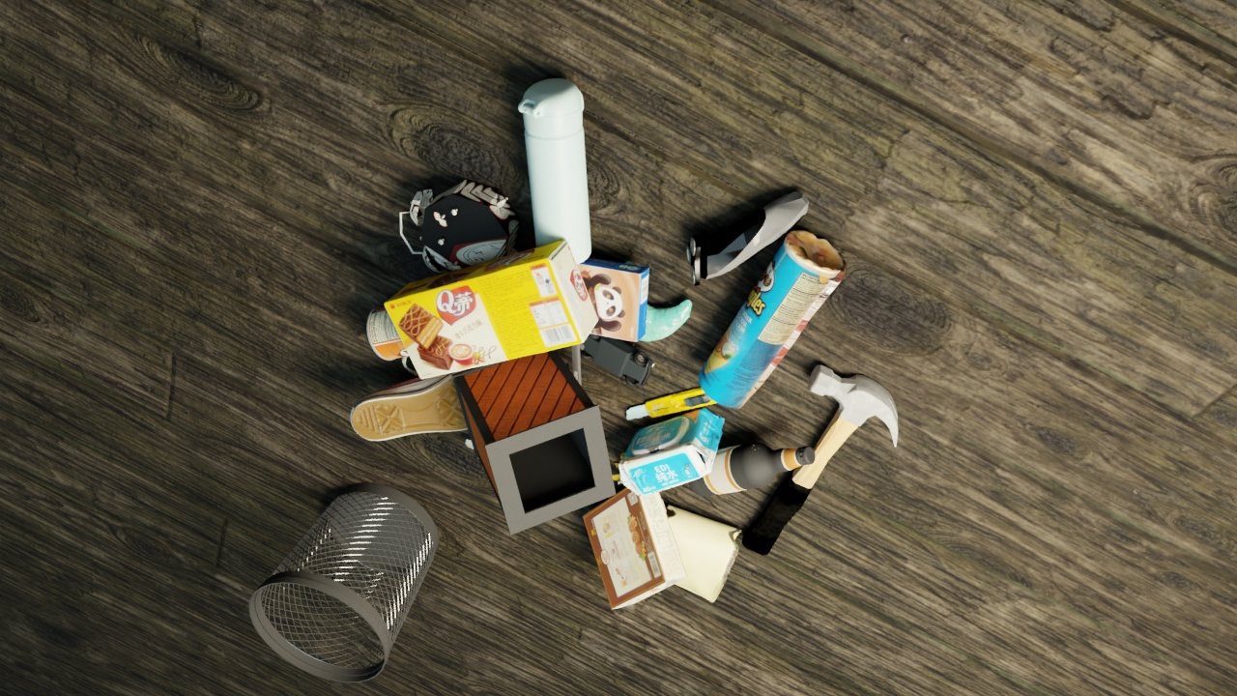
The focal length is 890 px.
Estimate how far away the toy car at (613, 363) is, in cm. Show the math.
Opposite edges: (583, 343), (650, 370)
Physical span across the view: about 9.4 cm
Apparent span = sqrt((650 - 583)^2 + (370 - 343)^2) = 72 px
Depth = focal length * physical span / apparent span = 890 * 9.4 / 72 = 116.2 cm
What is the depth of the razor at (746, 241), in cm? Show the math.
Opposite edges: (688, 263), (808, 207)
Physical span across the view: about 14.9 cm
Apparent span = sqrt((808 - 688)^2 + (263 - 207)^2) = 132 px
Depth = focal length * physical span / apparent span = 890 * 14.9 / 132 = 100.5 cm
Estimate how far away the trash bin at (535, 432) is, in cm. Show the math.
Opposite edges: (510, 360), (569, 513)
Physical span across the view: about 20.8 cm
Apparent span = sqrt((569 - 510)^2 + (513 - 360)^2) = 164 px
Depth = focal length * physical span / apparent span = 890 * 20.8 / 164 = 112.9 cm
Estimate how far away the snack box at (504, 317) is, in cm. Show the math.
Opposite edges: (400, 342), (587, 288)
Physical span across the view: about 22.8 cm
Apparent span = sqrt((587 - 400)^2 + (342 - 288)^2) = 195 px
Depth = focal length * physical span / apparent span = 890 * 22.8 / 195 = 104.1 cm
